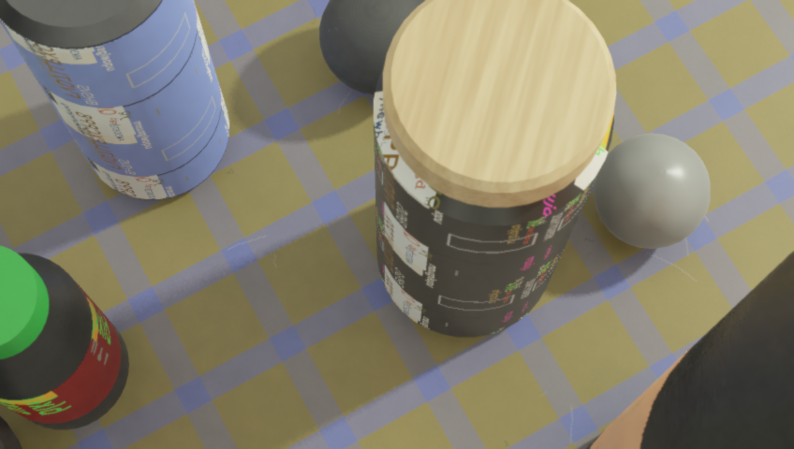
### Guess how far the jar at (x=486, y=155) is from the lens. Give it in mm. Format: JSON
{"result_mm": 310}

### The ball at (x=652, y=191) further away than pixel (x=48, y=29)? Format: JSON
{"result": true}

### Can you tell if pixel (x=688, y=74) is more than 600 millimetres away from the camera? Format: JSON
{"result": false}

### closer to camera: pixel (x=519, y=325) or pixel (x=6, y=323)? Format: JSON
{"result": "pixel (x=6, y=323)"}

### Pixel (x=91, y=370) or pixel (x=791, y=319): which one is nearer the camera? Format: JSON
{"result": "pixel (x=791, y=319)"}

